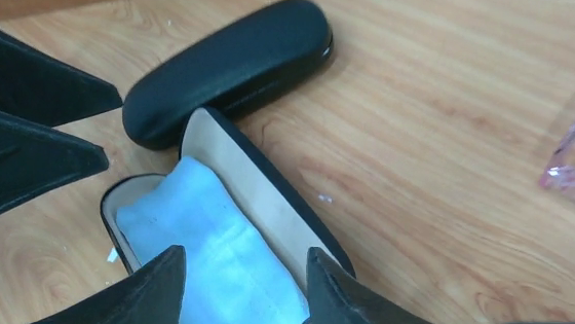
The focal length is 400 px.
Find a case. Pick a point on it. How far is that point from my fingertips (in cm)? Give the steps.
Where the fingertips would meet: pixel (244, 256), depth ≈ 14.9 cm
Case: pixel (245, 65), depth ≈ 26.1 cm
Forward = object depth - fingertip depth = 26.1 - 14.9 = 11.2 cm
Right of the fingertips ≈ -0.4 cm
Down from the fingertips ≈ -11.0 cm
Total distance = sqrt(forward^2 + right^2 + down^2) = sqrt(11.2^2 + (-0.4)^2 + (-11.0)^2) = 15.7 cm
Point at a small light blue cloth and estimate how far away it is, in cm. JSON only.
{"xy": [245, 304], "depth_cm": 23.0}
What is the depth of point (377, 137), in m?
0.251
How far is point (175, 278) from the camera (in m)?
0.127
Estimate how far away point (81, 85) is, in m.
0.221
